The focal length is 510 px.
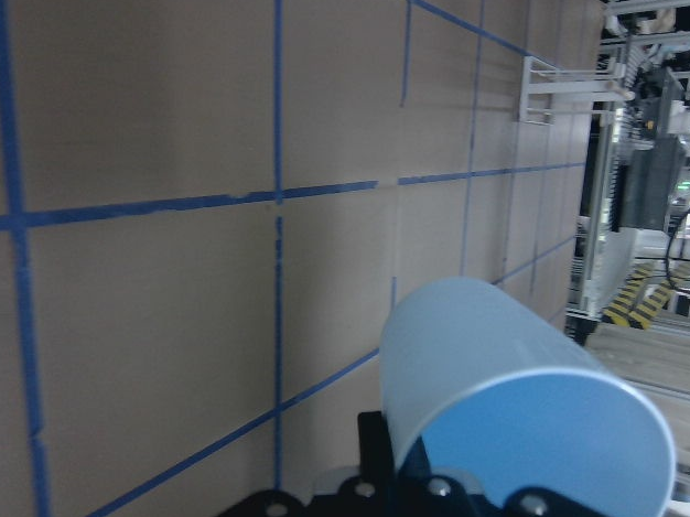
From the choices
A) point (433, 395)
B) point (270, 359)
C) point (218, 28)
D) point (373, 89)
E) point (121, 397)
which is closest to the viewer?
point (433, 395)

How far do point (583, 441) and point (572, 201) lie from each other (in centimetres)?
159.2

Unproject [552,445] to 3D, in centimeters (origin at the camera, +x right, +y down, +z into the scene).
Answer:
(7.4, 6.7, 18.2)

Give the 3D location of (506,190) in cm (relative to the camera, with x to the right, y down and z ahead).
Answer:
(34.4, -14.6, 108.9)

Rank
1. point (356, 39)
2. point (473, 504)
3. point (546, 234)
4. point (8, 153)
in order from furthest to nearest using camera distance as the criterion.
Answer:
point (546, 234)
point (356, 39)
point (8, 153)
point (473, 504)

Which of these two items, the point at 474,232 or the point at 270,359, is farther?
the point at 474,232

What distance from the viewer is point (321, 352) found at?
2.033 ft

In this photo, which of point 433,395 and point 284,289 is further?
point 284,289

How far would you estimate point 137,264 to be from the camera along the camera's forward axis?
403 mm

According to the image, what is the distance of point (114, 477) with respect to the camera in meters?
0.411

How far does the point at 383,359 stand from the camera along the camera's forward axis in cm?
18.1

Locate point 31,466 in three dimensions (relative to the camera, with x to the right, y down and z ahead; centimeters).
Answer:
(-21.9, 14.6, 35.6)

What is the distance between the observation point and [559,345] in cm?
14.3

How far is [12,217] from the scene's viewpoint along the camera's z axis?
326mm

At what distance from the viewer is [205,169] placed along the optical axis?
1.454 feet

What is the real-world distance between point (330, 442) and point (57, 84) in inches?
20.09

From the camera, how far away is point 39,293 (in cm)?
34.5

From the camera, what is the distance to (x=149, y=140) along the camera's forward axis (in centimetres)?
39.7

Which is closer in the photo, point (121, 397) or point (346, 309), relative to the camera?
point (121, 397)

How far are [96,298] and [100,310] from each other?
0.010 metres

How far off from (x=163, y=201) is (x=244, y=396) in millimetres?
220

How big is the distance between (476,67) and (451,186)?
212 millimetres

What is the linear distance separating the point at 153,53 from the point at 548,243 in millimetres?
1279
